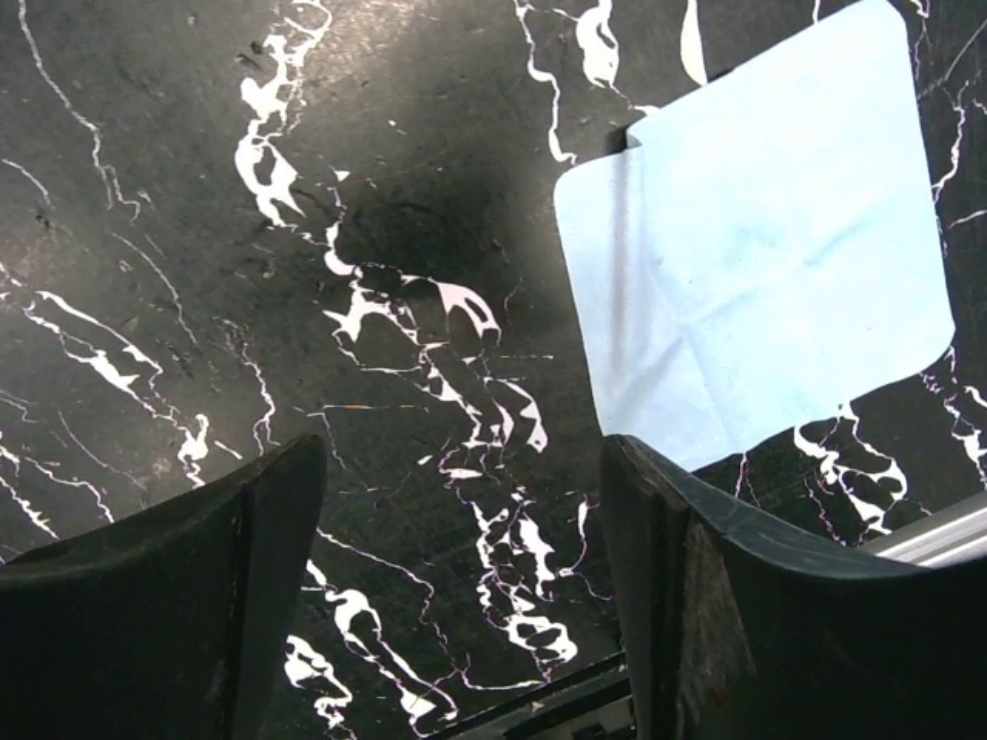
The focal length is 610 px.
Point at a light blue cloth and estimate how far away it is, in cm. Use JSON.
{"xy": [756, 258], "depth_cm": 20.8}
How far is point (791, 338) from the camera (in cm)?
22.3
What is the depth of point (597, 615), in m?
0.283
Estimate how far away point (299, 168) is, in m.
0.185
